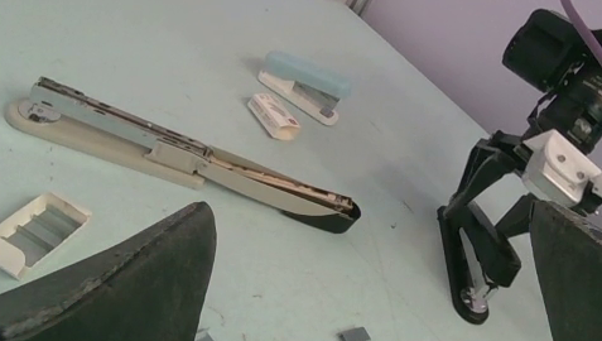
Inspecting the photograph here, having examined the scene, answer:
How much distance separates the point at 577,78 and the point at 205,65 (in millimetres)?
389

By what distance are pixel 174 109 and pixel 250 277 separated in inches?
7.74

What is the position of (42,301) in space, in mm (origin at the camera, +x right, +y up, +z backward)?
(-38, -20, -88)

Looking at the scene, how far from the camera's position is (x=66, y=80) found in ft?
1.63

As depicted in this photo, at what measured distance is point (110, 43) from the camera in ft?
1.87

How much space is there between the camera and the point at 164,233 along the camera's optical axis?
12.3 centimetres

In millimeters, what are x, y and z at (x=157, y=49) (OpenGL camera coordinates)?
(-151, 129, -598)

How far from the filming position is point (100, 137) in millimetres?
450

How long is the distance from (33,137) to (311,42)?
44.3 centimetres

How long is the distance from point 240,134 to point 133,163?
12.6 cm

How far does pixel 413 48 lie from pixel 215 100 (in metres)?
0.51

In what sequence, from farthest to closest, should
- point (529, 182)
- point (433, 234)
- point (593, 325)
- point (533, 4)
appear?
point (533, 4)
point (433, 234)
point (529, 182)
point (593, 325)

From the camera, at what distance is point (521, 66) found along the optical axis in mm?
486

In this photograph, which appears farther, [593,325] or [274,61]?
[274,61]

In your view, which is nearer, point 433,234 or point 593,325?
point 593,325

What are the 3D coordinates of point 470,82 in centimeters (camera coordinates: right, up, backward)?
(29.0, 15.1, -89.7)

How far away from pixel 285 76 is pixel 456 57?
1.340 ft

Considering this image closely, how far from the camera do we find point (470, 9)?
874 millimetres

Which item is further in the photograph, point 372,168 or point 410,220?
point 372,168

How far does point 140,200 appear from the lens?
17.07 inches

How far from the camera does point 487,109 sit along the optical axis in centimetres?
88.4

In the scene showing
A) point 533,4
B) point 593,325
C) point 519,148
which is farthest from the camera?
point 533,4

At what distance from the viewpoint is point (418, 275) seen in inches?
19.88
